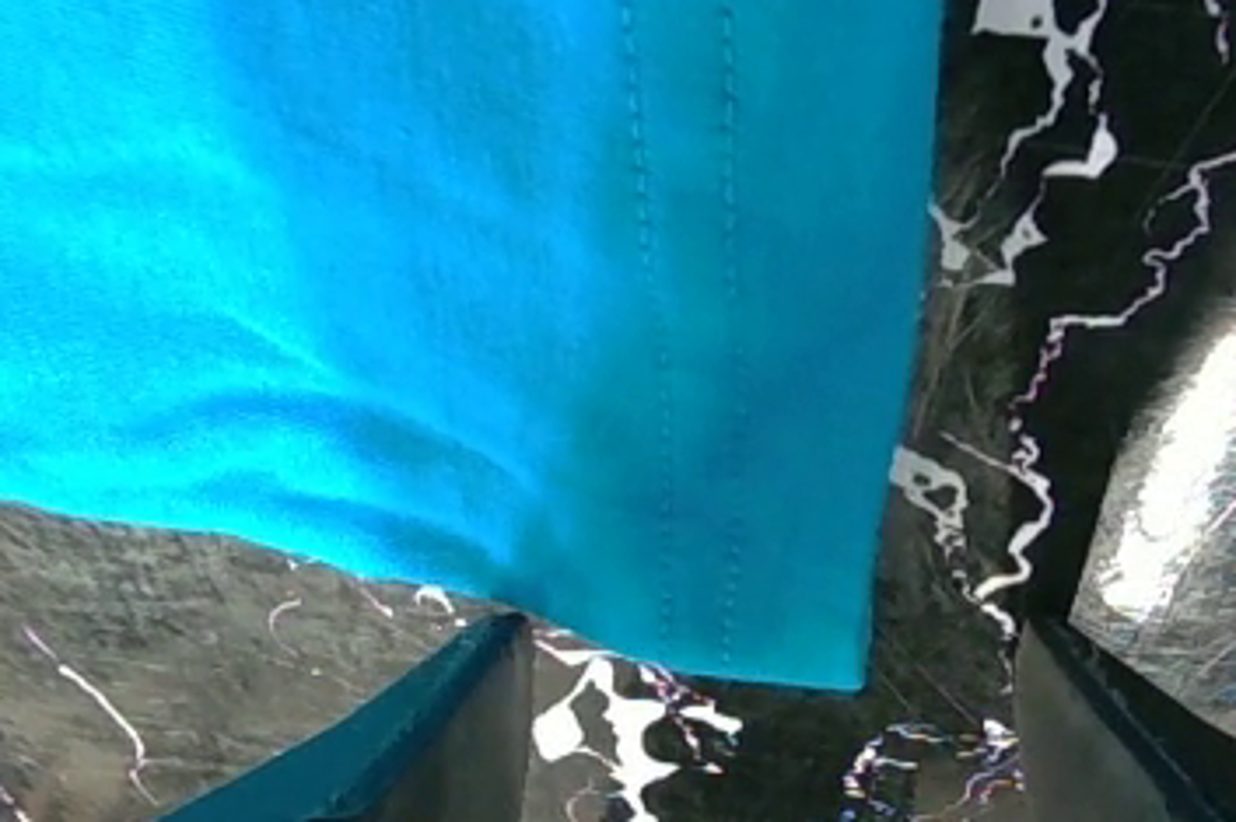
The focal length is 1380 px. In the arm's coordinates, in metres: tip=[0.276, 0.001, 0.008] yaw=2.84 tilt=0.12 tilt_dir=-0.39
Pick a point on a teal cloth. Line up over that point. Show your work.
Teal cloth: at (292, 82)
Going straight down, the gripper lands at: (768, 644)
Offset right in the image ≈ -0.033 m
Offset up in the image ≈ 0.069 m
Image right, in the arm's axes = (cos(yaw), sin(yaw)) = (cos(2.84), sin(2.84)) = (-0.955, 0.297)
Image up, in the arm's axes = (-sin(yaw), cos(yaw)) = (-0.297, -0.955)
Move = offset right · image right + offset up · image up = -0.033 · (-0.955, 0.297) + 0.069 · (-0.297, -0.955) = (0.011, -0.076) m
Target = tip + move = (0.276, 0.001) + (0.011, -0.076) = (0.287, -0.075) m
Length of the move = √(0.011² + (-0.076)²) = 0.077 m
Lined up to begin with (within 0.02 m)? 0.077 ≥ 0.02, so no
